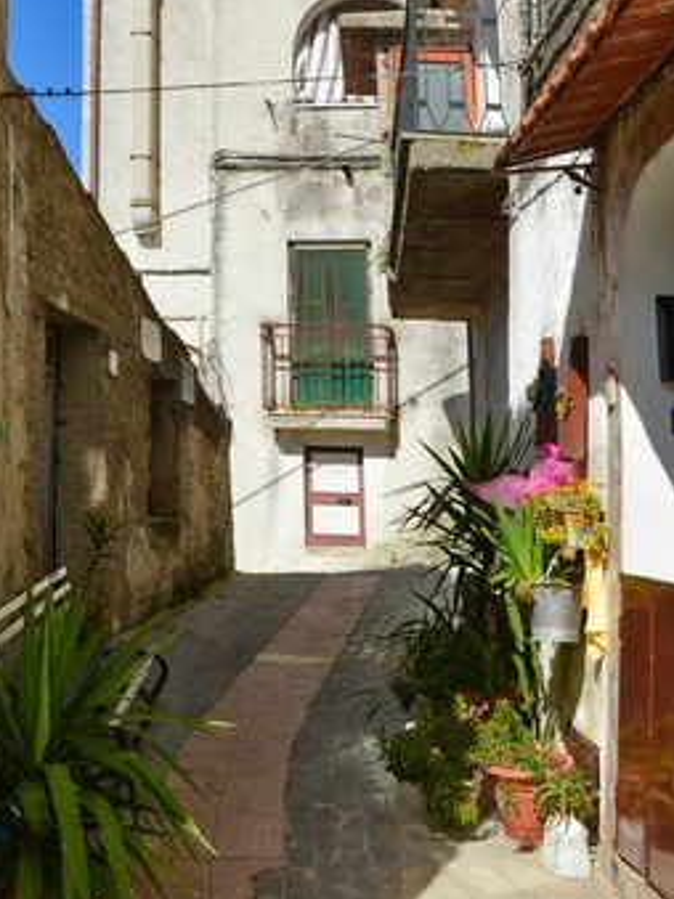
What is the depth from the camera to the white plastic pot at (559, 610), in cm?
581.2
